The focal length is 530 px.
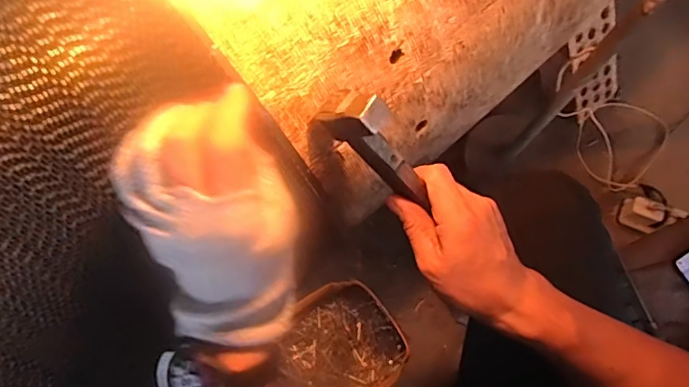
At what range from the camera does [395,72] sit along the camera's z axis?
0.432 meters

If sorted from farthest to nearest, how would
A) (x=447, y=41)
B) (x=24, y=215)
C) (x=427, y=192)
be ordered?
(x=447, y=41) > (x=427, y=192) > (x=24, y=215)

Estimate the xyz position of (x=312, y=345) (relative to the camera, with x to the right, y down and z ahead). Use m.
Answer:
(-0.031, 0.156, 0.545)

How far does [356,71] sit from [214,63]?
0.108m

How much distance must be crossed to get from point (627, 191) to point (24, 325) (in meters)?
0.908

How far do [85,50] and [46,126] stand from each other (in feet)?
0.168

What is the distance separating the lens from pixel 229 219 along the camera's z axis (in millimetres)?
290

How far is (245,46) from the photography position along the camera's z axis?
36.8 centimetres

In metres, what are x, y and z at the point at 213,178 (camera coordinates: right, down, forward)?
(-0.068, -0.008, 0.287)

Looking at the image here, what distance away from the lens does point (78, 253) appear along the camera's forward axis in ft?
1.204

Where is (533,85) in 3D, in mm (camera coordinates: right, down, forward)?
(351, -200, 944)

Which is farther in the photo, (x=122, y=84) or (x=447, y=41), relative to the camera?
(x=447, y=41)

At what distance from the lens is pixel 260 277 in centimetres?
31.5

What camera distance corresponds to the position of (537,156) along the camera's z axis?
0.932m

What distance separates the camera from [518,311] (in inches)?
15.36

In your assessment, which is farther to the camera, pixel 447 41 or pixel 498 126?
pixel 498 126

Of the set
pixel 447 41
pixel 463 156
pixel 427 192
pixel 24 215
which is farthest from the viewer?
pixel 463 156

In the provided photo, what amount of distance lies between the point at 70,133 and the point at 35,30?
62 millimetres

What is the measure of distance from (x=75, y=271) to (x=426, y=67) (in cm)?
30.7

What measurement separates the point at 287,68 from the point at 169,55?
0.080 m

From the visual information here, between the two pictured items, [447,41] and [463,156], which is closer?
[447,41]

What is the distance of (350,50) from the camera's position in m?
0.401

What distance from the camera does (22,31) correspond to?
32.5 centimetres
